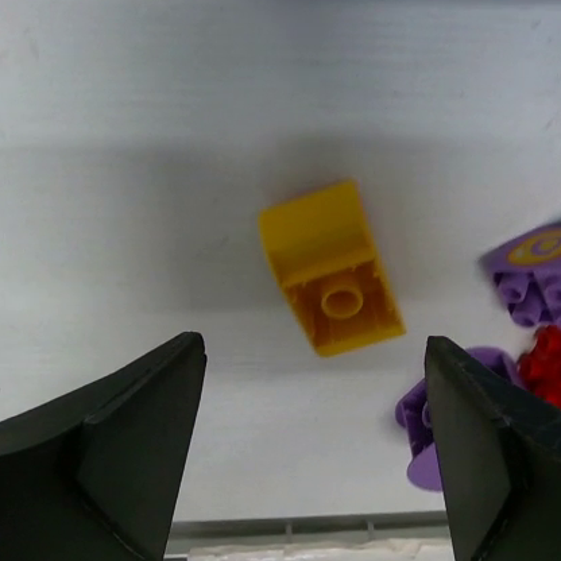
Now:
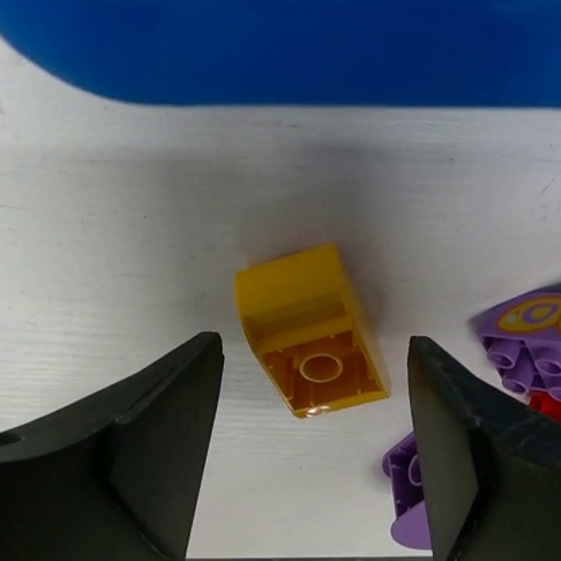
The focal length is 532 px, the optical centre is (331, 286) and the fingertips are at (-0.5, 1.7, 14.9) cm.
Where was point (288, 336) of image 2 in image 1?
[312, 269]
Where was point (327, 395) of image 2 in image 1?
[346, 331]
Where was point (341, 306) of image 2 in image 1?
[362, 238]
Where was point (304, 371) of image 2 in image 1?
[325, 306]
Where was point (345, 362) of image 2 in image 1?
[365, 295]
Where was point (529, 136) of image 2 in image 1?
[533, 71]
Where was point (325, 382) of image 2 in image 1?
[345, 317]
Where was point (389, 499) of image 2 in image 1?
[401, 449]
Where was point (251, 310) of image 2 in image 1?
[275, 246]
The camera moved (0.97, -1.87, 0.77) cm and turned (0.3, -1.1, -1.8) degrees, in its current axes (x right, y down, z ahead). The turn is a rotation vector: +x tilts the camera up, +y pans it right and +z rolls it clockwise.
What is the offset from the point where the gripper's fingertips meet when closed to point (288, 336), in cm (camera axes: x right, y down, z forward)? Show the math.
Match in image 1: (312, 269)
Lens distortion: small
Corrected for the turn = (312, 269) rotated by (-0.3, 1.1, 1.8) degrees = (323, 271)
Disparity in y = 271 - 336 = -65 px
Pixels from centre = 271 - 286 = -15 px
Depth = (focal length * move down - pixels from centre * move ahead) / disparity = (532 * (-1.87) - (-15) * 0.77) / (-65) = (-994.84 - (-11.55)) / (-65) = -983.29 / (-65) = 15.1 cm
Right of the camera = (x - centre x) * depth / focal length = (288 - 331) * 15.1 / 532 = -1.2 cm
Down from the camera = (y - centre y) * depth / focal length = (336 - 286) * 15.1 / 532 = 1.4 cm
Offset = (right, down, depth) - fingertips = (-1.2, 1.4, 15.1) - (-0.5, 1.7, 14.9) = (-0.7, -0.3, 0.2) cm
Would the fingertips close on that exact spot? yes
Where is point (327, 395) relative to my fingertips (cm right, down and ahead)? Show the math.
Match in image 1: (346, 331)
Lens distortion: small
Corrected for the turn = (346, 331) rotated by (-0.3, 1.1, 1.8) degrees = (355, 334)
Disparity in y = 334 - 395 = -61 px
Pixels from centre = 334 - 286 = 48 px
Depth = (focal length * move down - pixels from centre * move ahead) / disparity = (532 * (-1.87) - 48 * 0.77) / (-61) = (-994.84 - 36.96) / (-61) = -1031.8 / (-61) = 16.9 cm
Right of the camera = (x - centre x) * depth / focal length = (327 - 331) * 16.9 / 532 = -0.1 cm
Down from the camera = (y - centre y) * depth / focal length = (395 - 286) * 16.9 / 532 = 3.5 cm
Offset = (right, down, depth) - fingertips = (-0.1, 3.5, 16.9) - (-0.5, 1.7, 14.9) = (0.4, 1.8, 2.0) cm
Would the fingertips close on that exact spot? no
